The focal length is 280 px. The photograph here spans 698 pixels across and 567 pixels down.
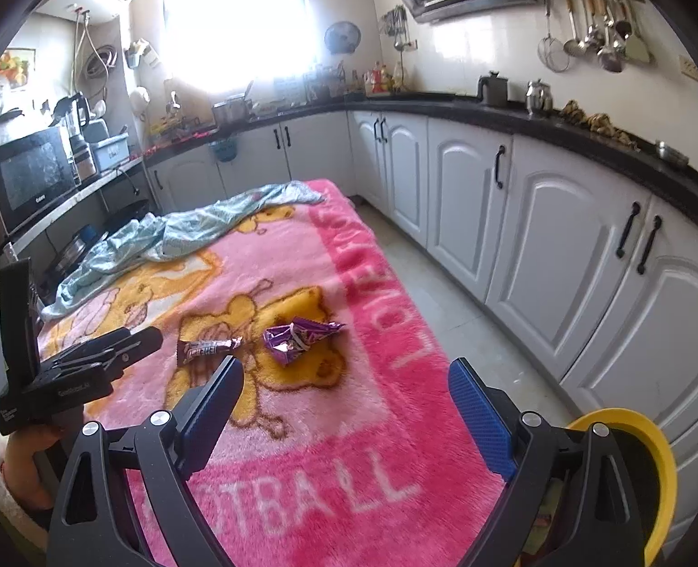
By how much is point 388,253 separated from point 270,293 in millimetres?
1093

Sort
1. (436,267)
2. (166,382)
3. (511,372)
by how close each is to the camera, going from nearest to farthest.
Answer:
(166,382) < (511,372) < (436,267)

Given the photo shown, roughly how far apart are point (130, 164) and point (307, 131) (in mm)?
1042

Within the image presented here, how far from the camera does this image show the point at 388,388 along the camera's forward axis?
0.232 meters

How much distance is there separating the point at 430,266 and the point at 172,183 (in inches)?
60.04

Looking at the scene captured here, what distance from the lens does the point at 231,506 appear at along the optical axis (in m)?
0.151

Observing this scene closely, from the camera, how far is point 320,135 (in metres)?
1.511

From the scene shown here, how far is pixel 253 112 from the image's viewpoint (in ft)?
5.014

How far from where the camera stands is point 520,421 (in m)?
0.067

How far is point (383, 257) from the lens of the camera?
386 millimetres

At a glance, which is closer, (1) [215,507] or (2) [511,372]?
(1) [215,507]

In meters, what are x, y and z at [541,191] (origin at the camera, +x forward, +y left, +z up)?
(0.526, -0.465, 0.224)

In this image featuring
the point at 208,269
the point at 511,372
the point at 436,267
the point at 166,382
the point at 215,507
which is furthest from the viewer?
the point at 436,267

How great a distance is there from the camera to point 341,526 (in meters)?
0.140

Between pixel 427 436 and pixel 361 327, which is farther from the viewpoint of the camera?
pixel 361 327

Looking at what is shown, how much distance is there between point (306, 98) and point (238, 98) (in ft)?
2.208

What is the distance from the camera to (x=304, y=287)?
352 millimetres

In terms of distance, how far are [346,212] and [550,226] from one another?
49.6 centimetres

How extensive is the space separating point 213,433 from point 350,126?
1.749m

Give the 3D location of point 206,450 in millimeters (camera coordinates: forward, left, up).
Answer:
(72, 48, -56)

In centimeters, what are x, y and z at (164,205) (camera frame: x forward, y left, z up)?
(138.4, 112.7, 48.2)

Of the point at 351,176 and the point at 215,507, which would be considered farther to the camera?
the point at 351,176

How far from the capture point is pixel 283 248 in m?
0.437
